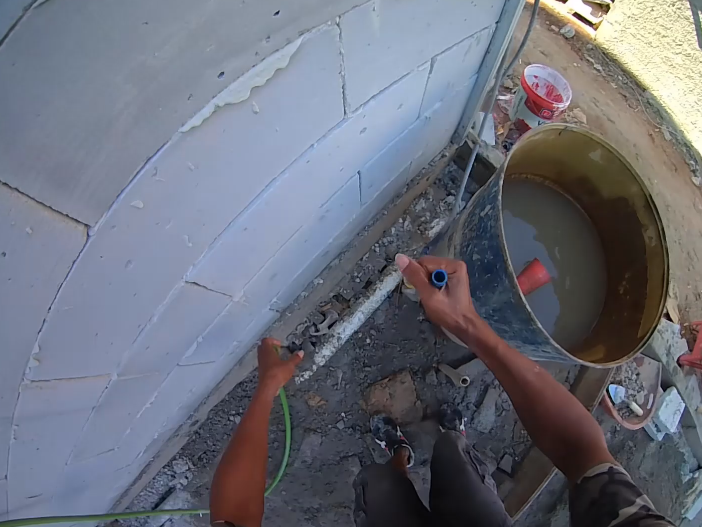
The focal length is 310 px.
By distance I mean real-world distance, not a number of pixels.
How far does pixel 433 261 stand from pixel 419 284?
0.034 metres

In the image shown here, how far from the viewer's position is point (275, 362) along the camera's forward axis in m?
0.558

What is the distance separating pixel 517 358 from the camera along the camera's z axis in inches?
12.63

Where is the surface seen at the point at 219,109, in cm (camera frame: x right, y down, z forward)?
(-13.5, -15.4, 26.2)

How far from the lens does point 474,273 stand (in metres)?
0.664

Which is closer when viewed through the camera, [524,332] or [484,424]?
[524,332]

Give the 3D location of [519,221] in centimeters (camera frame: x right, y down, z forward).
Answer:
(53.0, -13.4, 86.2)

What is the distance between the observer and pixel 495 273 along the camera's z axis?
0.562 metres

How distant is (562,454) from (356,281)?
1.074m

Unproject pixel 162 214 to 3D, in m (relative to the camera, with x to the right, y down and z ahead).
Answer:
(-0.220, -0.057, 0.306)

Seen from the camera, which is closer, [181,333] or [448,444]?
[181,333]

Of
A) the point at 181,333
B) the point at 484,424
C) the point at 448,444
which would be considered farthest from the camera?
the point at 484,424

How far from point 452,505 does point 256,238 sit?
71.7 cm

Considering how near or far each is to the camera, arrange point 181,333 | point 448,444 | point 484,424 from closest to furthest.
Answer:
1. point 181,333
2. point 448,444
3. point 484,424

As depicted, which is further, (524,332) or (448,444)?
(448,444)

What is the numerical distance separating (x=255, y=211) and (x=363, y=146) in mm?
265

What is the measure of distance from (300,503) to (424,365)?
0.874 metres

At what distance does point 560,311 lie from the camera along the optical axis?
2.660 feet

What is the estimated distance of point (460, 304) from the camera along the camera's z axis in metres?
0.350

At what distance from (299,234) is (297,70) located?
15.85 inches

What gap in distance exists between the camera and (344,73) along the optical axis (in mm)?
373

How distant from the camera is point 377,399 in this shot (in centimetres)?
119.4

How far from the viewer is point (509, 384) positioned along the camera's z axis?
324 millimetres
